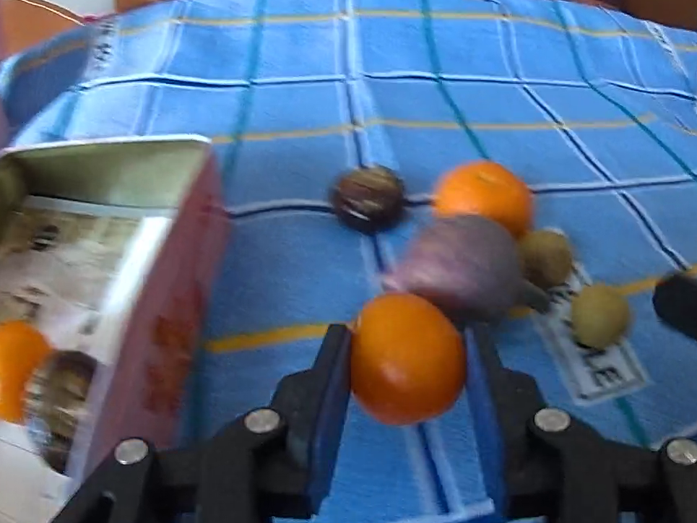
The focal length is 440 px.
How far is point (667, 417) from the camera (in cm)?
13.9
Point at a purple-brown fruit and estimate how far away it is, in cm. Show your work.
Position in the image: (462, 264)
Edge pixels: (412, 241), (520, 292)
Size in pixels = sqrt((520 - 412)^2 + (292 - 241)^2) = 119 px
Real size: about 4.1 cm
Depth = focal length * real size / size in pixels = 440 * 4.1 / 119 = 15.2 cm
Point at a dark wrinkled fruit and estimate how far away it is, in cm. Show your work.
Position in the image: (366, 199)
Edge pixels: (330, 200), (404, 200)
Size in pixels = 404 - 330 = 74 px
Real size: about 3.5 cm
Depth = focal length * real size / size in pixels = 440 * 3.5 / 74 = 20.8 cm
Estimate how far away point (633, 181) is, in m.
0.26
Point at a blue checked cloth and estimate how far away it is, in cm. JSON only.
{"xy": [305, 84], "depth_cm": 32.7}
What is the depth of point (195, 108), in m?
0.29
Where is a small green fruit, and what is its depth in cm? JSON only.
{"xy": [602, 316], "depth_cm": 15.7}
